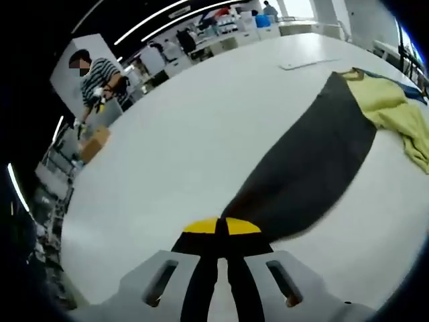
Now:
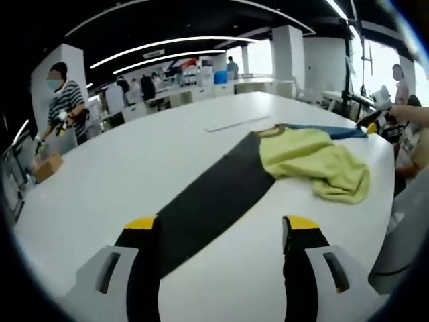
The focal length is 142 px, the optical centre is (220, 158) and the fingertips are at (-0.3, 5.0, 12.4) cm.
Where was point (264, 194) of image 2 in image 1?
[371, 145]
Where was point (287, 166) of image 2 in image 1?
[383, 116]
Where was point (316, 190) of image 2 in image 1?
[406, 149]
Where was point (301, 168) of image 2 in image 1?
[394, 121]
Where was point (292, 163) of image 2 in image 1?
[386, 113]
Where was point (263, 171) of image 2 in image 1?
[364, 117]
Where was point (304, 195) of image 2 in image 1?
[399, 152]
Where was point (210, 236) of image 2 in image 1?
[329, 196]
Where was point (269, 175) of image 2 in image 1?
[371, 123]
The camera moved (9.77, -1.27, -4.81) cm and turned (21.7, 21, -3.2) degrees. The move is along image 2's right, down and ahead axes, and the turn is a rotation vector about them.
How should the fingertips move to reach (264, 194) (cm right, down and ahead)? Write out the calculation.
Same point in image 1: (371, 145)
Lens distortion: too large to triangulate
Estimated depth ≈ 24.0 cm
Right of the camera ≈ 7.9 cm
Down from the camera ≈ 6.5 cm
From the fingertips = (right, down, depth) - fingertips = (7.9, 6.5, 24.0) - (-0.3, 5.0, 12.4) = (8.2, 1.5, 11.6) cm
Is that point where the fingertips would close? no
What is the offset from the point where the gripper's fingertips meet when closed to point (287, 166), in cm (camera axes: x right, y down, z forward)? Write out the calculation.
Same point in image 1: (383, 116)
Lens distortion: too large to triangulate
Estimated depth ≈ 26.6 cm
Right of the camera ≈ 13.6 cm
Down from the camera ≈ 1.8 cm
From the fingertips = (right, down, depth) - fingertips = (13.6, 1.8, 26.6) - (-0.3, 5.0, 12.4) = (13.9, -3.2, 14.2) cm
Is that point where the fingertips would close? no
